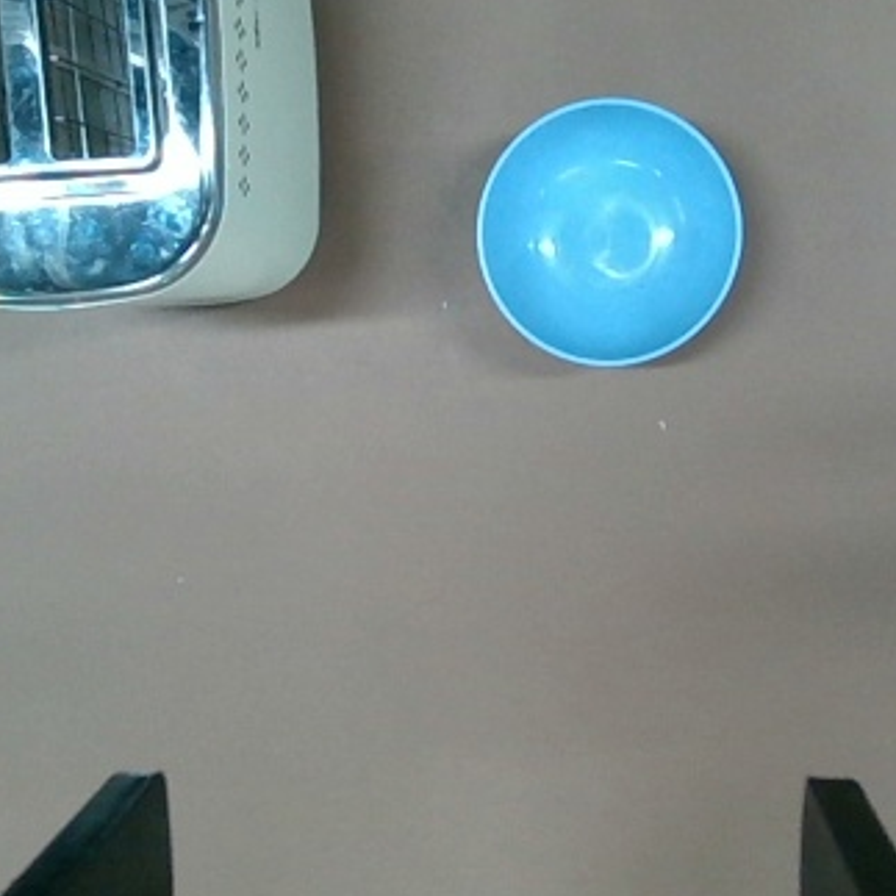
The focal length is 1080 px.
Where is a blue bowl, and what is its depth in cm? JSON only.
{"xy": [608, 228], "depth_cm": 57.5}
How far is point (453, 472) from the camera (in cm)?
61.4
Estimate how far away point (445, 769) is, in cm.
63.0
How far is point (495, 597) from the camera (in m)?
0.619
